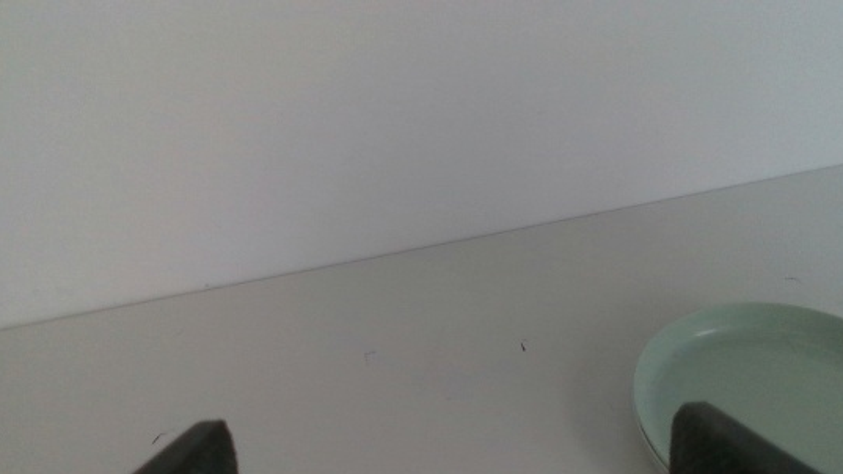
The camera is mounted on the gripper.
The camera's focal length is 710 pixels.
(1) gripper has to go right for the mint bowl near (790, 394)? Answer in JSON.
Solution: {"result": true}
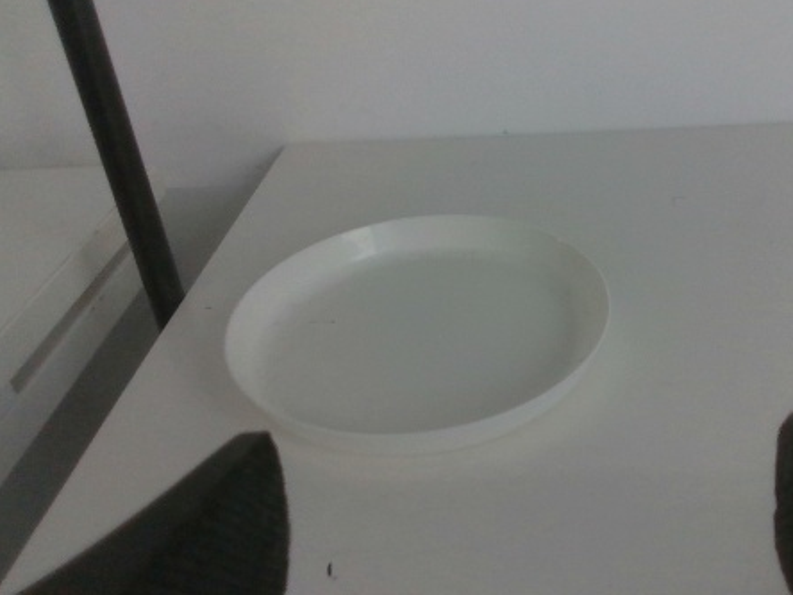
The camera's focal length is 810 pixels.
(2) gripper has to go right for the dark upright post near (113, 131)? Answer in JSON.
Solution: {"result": false}
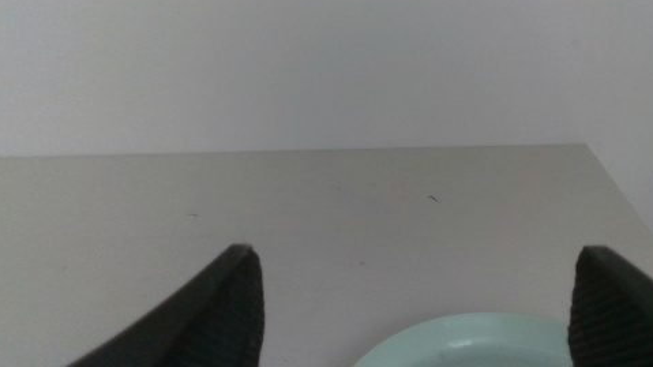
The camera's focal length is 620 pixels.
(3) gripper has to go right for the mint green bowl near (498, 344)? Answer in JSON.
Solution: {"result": true}
